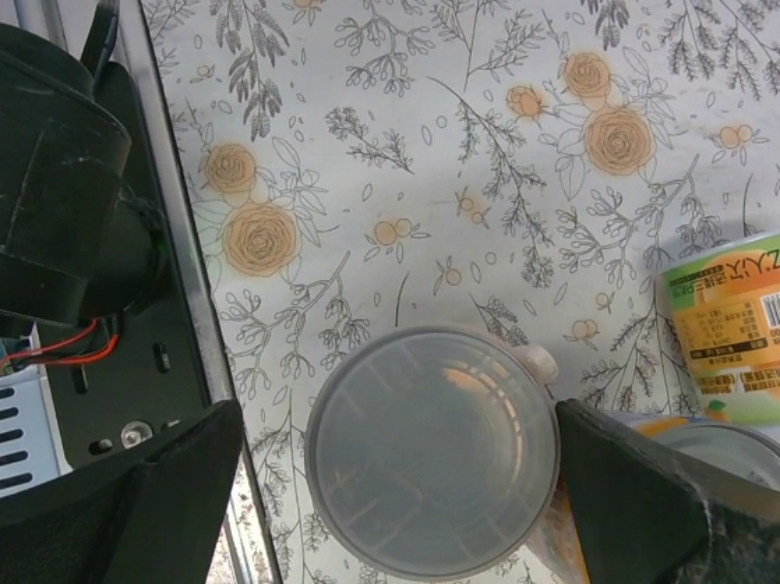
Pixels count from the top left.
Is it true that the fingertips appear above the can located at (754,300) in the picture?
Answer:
No.
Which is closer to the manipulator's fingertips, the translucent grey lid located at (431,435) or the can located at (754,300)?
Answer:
The answer is the translucent grey lid.
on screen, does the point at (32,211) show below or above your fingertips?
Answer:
The point at (32,211) appears above the fingertips in the picture.
